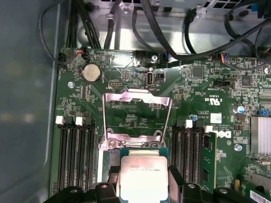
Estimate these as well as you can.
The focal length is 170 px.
> Depth estimate for the motherboard near x=199, y=93, please.
19.5cm, roughly.
> How far away from the viewer does the cpu cover near x=137, y=98 sit?
Looks like 19.3cm.
> Using depth, how far is the cpu cover near x=137, y=98 from the point at x=85, y=23?
~11.4cm
> Is the point at x=108, y=59 less than 10cm away from where the picture was taken? Return a boolean.
False
> Give the depth of the point at x=189, y=8 relative to the camera.
Roughly 21.2cm.
> How far back from the lens is the point at x=85, y=23?
Depth: 20.6cm.
> What's the camera's distance to the point at x=45, y=59?
Around 17.0cm.
